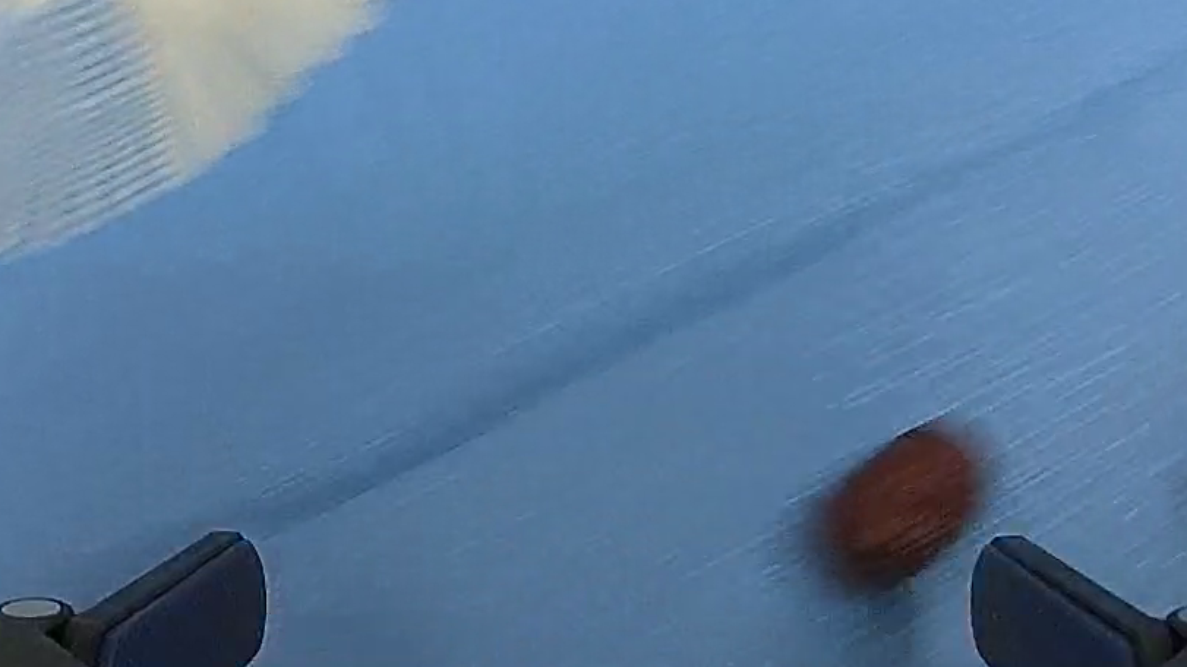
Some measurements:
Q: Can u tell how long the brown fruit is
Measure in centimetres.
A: 3.4 cm.
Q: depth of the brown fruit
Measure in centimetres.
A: 17.3 cm.
